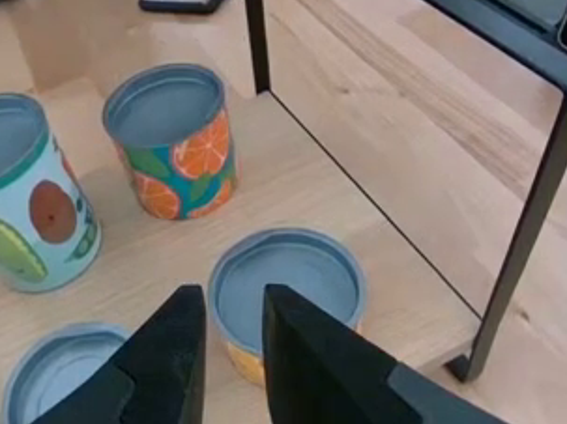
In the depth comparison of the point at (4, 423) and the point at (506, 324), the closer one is the point at (4, 423).
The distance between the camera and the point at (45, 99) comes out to 48 cm.
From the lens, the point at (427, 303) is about 29 cm away.
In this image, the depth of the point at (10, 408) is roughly 23 cm.
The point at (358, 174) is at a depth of 40 cm.
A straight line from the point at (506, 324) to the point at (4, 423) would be 24 cm long.
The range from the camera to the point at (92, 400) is 6 cm.
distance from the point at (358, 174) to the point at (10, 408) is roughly 26 cm
